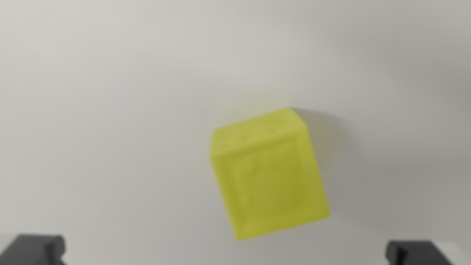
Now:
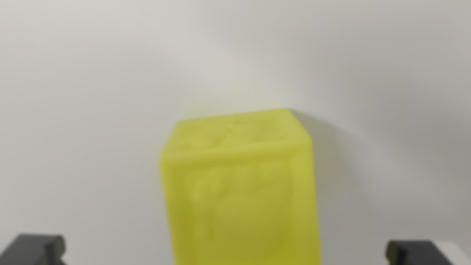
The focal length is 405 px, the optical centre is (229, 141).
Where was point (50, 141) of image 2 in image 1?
[127, 159]
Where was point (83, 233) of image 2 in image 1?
[159, 222]
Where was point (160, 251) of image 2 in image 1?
[216, 226]
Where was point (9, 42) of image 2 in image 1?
[91, 96]
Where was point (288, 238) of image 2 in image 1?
[303, 194]
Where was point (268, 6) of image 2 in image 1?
[263, 39]
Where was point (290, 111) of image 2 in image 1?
[292, 109]
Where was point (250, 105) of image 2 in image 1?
[262, 109]
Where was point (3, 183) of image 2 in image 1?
[99, 195]
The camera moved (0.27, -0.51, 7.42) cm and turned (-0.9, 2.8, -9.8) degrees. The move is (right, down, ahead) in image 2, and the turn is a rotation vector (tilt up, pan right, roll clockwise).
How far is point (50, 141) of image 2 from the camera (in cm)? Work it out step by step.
Match in image 1: (127, 159)
Lens distortion: small
Corrected for the turn = (127, 159) rotated by (0.9, -2.8, 9.8) degrees = (105, 133)
Disparity in x = 105 - 50 = 55 px
Pixels from centre = 105 - 229 = -124 px
Depth = (focal length * move right - pixels from centre * move ahead) / disparity = (405 * 0.27 - (-124) * 7.42) / 55 = (109.35 - (-920.08)) / 55 = 1029.43 / 55 = 18.7 cm
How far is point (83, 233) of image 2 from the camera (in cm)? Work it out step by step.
Match in image 1: (159, 222)
Lens distortion: small
Corrected for the turn = (159, 222) rotated by (0.9, -2.8, 9.8) degrees = (126, 201)
Disparity in x = 126 - 83 = 43 px
Pixels from centre = 126 - 229 = -103 px
Depth = (focal length * move right - pixels from centre * move ahead) / disparity = (405 * 0.27 - (-103) * 7.42) / 43 = (109.35 - (-764.26)) / 43 = 873.61 / 43 = 20.3 cm
